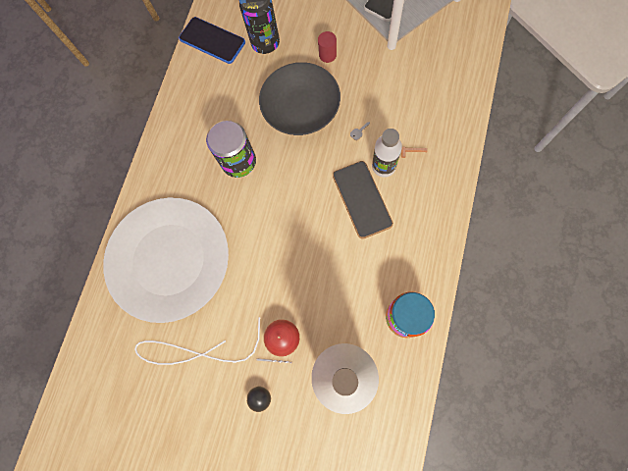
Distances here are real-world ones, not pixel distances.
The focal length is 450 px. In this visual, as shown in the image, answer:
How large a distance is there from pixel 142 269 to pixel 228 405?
308 mm

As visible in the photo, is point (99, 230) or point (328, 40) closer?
point (328, 40)

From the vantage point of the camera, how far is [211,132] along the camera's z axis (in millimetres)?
823

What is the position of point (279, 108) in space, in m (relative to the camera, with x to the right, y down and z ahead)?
(-0.073, -0.267, 0.945)

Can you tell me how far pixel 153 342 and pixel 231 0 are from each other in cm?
76.9

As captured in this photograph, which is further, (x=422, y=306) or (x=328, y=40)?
(x=328, y=40)

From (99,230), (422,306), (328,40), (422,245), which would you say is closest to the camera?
(422,306)

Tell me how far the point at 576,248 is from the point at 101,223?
6.155 ft

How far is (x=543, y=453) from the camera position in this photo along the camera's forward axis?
153.7 cm

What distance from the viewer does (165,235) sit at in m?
0.892

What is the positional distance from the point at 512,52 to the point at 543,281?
986 millimetres

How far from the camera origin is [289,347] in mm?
778

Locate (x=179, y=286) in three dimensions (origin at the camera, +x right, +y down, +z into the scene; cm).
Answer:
(-26.0, 9.7, 86.4)

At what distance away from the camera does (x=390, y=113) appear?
93.2 cm

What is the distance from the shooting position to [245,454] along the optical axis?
30.96 inches

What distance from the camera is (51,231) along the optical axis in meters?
1.851

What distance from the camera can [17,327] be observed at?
1760 millimetres
